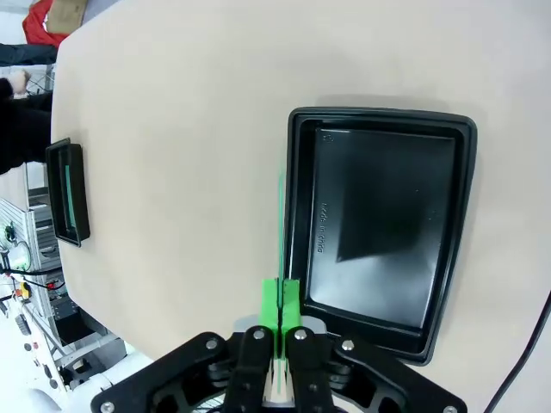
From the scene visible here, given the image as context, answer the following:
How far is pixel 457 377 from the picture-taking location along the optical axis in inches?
8.76

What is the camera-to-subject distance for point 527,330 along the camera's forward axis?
0.186 meters

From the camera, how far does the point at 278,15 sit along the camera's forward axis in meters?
0.251

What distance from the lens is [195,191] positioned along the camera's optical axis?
33.5 centimetres

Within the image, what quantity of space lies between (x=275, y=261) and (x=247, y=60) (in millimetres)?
201

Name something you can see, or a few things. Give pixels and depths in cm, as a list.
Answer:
- BCB (281, 232): 26.6 cm

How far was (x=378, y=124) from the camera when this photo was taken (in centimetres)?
21.2

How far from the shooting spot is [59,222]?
0.517 meters

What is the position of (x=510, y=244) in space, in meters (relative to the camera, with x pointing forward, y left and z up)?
(0.191, -0.182, -0.024)

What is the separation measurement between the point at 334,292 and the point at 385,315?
51mm

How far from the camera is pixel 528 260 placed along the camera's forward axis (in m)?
0.183

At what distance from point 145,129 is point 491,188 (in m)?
0.381

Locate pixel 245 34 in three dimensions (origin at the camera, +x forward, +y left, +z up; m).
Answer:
(0.271, 0.031, 0.180)

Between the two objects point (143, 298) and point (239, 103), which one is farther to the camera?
point (143, 298)

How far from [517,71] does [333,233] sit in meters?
0.209

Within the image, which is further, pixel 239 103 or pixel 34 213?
pixel 34 213

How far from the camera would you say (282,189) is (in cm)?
27.8
